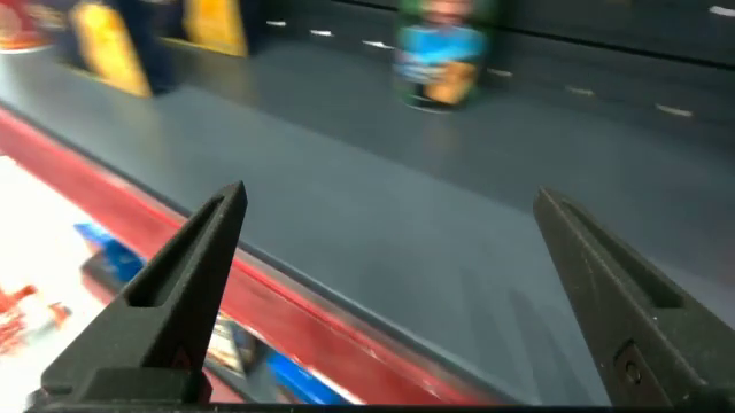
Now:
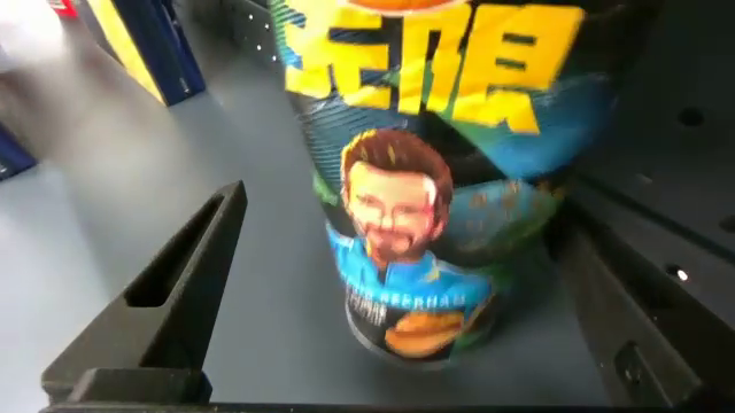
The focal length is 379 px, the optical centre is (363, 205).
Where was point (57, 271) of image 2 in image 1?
[234, 98]
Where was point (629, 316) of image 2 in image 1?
on the gripper
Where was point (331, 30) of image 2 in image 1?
out of view
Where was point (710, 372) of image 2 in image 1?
on the gripper
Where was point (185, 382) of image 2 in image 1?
on the gripper
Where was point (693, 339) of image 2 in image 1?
on the gripper
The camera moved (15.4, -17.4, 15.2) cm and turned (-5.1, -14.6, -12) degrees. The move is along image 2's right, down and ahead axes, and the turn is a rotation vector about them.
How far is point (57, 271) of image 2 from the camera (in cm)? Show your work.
Match in image 1: (234, 98)
Lens distortion: small
With the camera's turn undone = (234, 98) rotated by (5.1, 14.6, 12) degrees = (360, 52)
Parallax in x = 360 - 57 = 303 px
Pixels from centre = 360 - 363 = -3 px
Depth = (focal length * move right - pixels from centre * move ahead) / parallax = (379 * 15.4 - (-3) * 15.2) / 303 = (5836.6 - (-45.6)) / 303 = 5882.2 / 303 = 19.4 cm
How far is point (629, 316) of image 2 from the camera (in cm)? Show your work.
Match in image 1: it moves with the camera, so can't triangulate
Depth ≈ 7.7 cm
